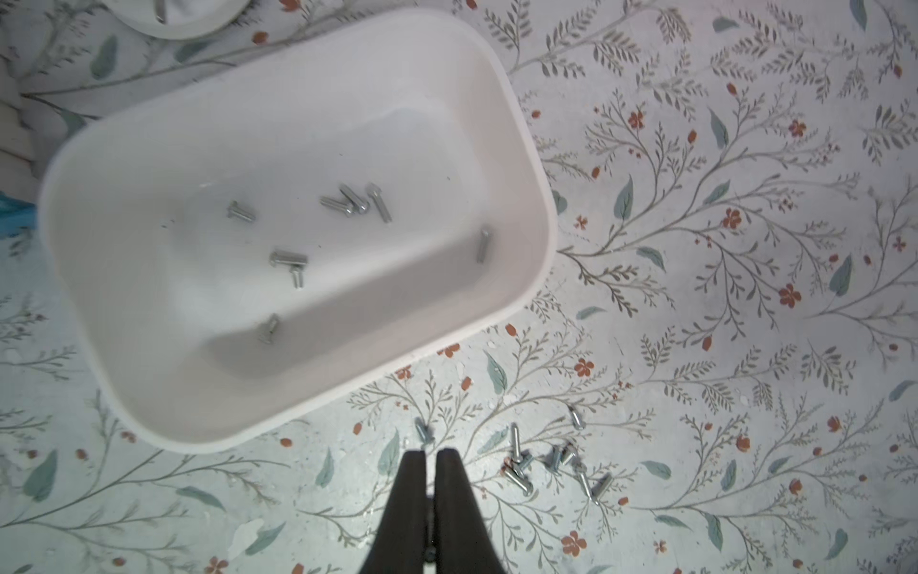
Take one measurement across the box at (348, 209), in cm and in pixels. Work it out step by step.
Actual span ~ 24.5 cm
Edges: (77, 319), (531, 136)
Apparent span = sqrt((531 - 77)**2 + (319 - 136)**2) = 489 px
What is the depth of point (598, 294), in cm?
23.9
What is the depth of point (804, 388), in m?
0.251
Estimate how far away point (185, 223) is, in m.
0.215
